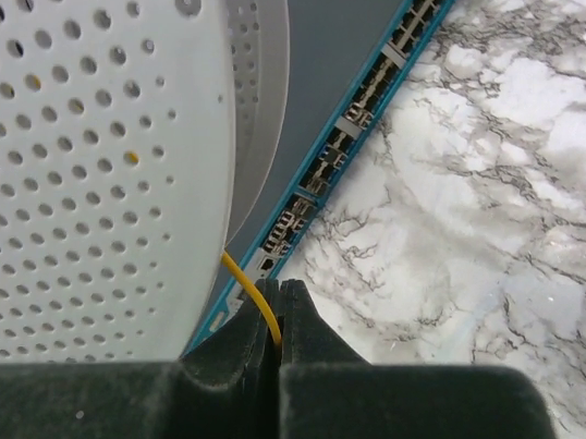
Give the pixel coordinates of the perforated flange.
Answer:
(80, 156)

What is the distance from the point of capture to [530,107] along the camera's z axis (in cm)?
26.8

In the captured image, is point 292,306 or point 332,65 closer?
point 292,306

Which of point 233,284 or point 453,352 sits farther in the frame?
point 233,284

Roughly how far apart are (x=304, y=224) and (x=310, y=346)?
1.008ft

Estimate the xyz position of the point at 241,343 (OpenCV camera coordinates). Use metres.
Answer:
(-0.011, 0.025, 0.087)

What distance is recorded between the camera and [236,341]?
0.089 metres

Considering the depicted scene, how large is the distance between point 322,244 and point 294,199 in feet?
0.152

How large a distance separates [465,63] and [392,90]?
6.3cm

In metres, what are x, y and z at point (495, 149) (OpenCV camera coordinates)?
(0.132, -0.045, 0.277)

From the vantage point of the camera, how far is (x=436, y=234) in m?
0.290

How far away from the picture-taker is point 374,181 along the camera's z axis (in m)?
0.351

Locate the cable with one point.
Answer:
(245,288)

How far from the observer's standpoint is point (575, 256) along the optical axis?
221 mm

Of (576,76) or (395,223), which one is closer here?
(576,76)

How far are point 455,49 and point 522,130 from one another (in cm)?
10.0

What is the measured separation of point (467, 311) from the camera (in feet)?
0.840

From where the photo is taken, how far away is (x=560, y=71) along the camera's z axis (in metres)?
0.260

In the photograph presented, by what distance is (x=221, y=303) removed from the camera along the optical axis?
15.64 inches
